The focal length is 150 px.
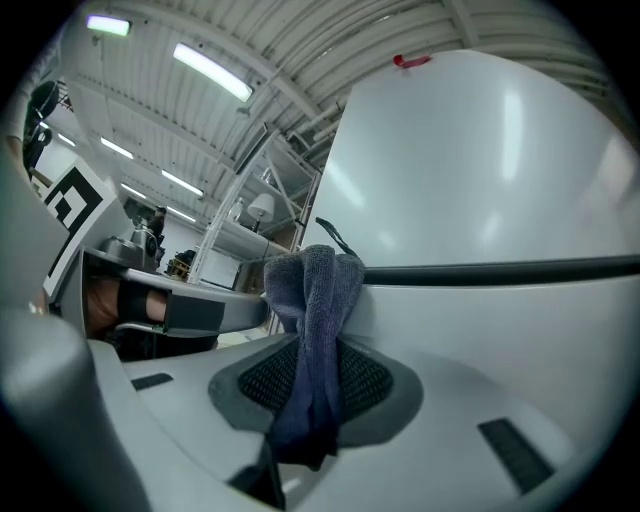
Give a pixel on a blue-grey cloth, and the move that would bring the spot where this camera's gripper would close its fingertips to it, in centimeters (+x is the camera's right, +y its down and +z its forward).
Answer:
(318, 299), offset (0.6, -2.7, -1.1)

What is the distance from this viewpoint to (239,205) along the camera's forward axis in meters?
0.997

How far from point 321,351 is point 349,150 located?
0.278 meters

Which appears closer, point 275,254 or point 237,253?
point 275,254

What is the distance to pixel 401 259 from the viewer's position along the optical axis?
0.104 metres

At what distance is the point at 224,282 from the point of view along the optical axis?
3.652 ft

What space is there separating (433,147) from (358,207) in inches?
4.31

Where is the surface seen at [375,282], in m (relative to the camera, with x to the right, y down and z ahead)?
(0.046, 0.019, 0.119)

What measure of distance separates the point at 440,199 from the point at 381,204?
0.053 m

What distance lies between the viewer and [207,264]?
102.9 cm

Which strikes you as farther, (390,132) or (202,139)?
(202,139)

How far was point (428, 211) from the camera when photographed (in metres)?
0.102

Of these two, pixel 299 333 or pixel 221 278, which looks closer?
pixel 299 333

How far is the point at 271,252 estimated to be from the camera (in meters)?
1.249

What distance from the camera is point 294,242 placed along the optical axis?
1.203 metres

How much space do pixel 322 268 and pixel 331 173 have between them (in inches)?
7.45

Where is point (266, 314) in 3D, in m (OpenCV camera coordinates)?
(-0.045, 0.047, 0.122)

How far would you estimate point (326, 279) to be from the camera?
0.320 ft
